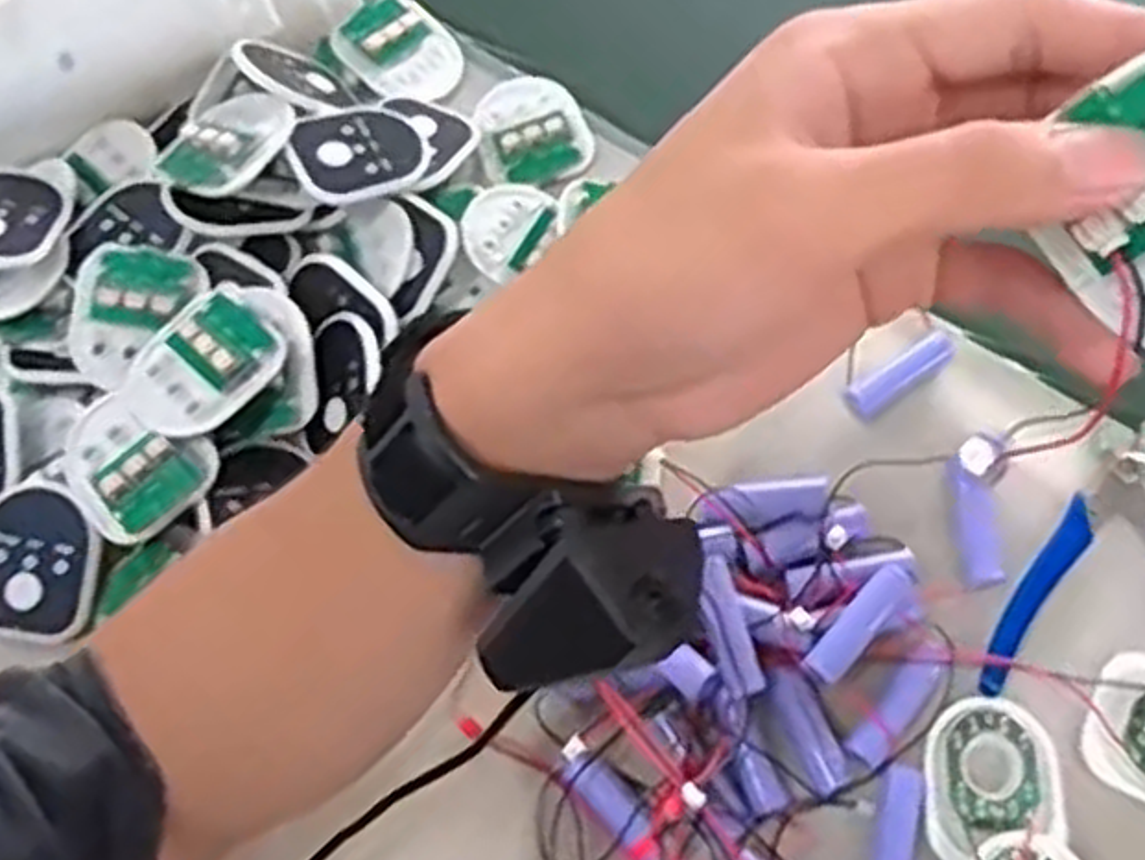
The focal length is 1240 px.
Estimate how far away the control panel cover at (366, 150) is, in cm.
53.4
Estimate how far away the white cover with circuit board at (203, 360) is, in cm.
48.0
